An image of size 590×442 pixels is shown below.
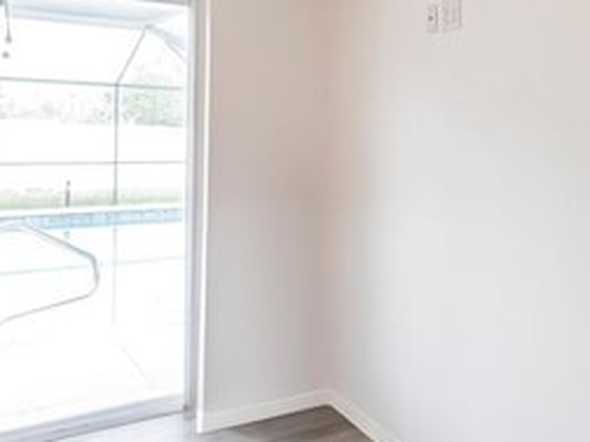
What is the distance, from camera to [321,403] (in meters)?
3.60

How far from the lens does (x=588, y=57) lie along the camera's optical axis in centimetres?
174

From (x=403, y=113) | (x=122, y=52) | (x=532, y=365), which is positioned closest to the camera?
(x=532, y=365)

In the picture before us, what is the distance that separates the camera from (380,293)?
3.06 metres

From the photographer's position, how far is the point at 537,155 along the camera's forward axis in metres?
1.99

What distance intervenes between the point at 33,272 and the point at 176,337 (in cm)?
79

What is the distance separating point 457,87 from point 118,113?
5.96 ft

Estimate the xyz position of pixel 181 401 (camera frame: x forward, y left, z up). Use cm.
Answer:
(361, 54, -91)

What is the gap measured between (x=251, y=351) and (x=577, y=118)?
218 centimetres

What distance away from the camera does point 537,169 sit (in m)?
2.00

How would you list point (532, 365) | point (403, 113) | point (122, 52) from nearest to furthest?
point (532, 365) → point (403, 113) → point (122, 52)

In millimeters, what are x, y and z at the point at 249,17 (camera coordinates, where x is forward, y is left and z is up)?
(3178, 206, 1022)

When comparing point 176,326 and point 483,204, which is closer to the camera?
point 483,204

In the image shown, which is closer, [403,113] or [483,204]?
[483,204]

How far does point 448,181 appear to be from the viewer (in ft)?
8.19

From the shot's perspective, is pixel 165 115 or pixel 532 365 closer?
pixel 532 365

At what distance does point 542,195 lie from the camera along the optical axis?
198 centimetres

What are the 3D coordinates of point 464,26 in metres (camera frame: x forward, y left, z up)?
(2.31, -0.66, 0.75)

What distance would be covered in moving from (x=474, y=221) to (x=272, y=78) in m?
1.42

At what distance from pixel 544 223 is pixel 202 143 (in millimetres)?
1851

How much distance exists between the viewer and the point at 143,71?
11.2 ft

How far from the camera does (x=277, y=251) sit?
3.43 metres

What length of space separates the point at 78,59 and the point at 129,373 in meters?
1.66
